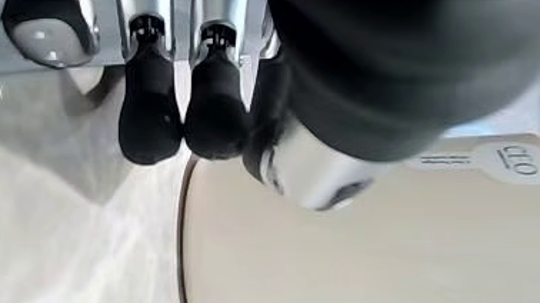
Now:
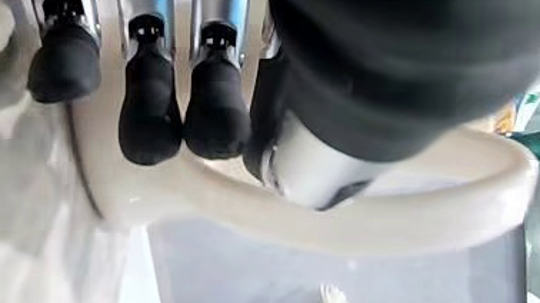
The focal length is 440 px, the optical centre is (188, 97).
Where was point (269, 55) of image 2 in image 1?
on the gripper
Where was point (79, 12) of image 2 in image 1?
on the gripper
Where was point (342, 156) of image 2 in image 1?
on the gripper
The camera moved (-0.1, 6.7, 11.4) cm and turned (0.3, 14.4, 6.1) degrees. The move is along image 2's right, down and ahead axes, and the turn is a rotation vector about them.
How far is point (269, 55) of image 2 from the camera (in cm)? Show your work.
Match in image 1: it moves with the camera, so can't triangulate
Depth by eye ≈ 11.1 cm
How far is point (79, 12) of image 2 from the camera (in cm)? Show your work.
Match in image 1: it moves with the camera, so can't triangulate
Depth by eye ≈ 12.8 cm
